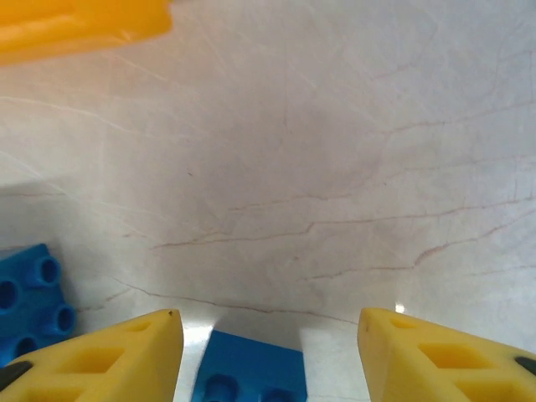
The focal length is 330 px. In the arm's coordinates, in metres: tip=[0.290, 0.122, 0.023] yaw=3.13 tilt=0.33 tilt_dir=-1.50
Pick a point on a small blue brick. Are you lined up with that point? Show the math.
Small blue brick: at (240, 368)
Going straight down, the gripper lands at: (270, 306)
Offset right in the picture ~ -0.009 m
Offset up in the picture ~ -0.013 m
Picture right, in the arm's axes = (cos(yaw), sin(yaw)) = (cos(3.13), sin(3.13)) = (-1.000, 0.012)
Picture up, in the arm's axes = (-sin(yaw), cos(yaw)) = (-0.012, -1.000)
Move = offset right * picture right + offset up * picture up = -0.009 * (-1.000, 0.012) + (-0.013) * (-0.012, -1.000) = (0.009, 0.013) m
Target = tip + move = (0.290, 0.122) + (0.009, 0.013) = (0.299, 0.135) m
Distance to move = sqrt(0.009**2 + 0.013**2) = 0.016 m
Lined up (within 0.02 m)? 0.016 < 0.02, so yes
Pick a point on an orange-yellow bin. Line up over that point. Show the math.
Orange-yellow bin: at (38, 28)
Going straight down, the gripper lands at: (270, 306)
Offset right in the picture ~ -0.065 m
Offset up in the picture ~ 0.083 m
Picture right, in the arm's axes = (cos(yaw), sin(yaw)) = (cos(3.13), sin(3.13)) = (-1.000, 0.012)
Picture up, in the arm's axes = (-sin(yaw), cos(yaw)) = (-0.012, -1.000)
Move = offset right * picture right + offset up * picture up = -0.065 * (-1.000, 0.012) + 0.083 * (-0.012, -1.000) = (0.064, -0.084) m
Target = tip + move = (0.290, 0.122) + (0.064, -0.084) = (0.354, 0.038) m
Distance to move = sqrt(0.064**2 + (-0.084)**2) = 0.106 m
Lined up before the move (within 0.02 m)? 0.106 >= 0.02, so no
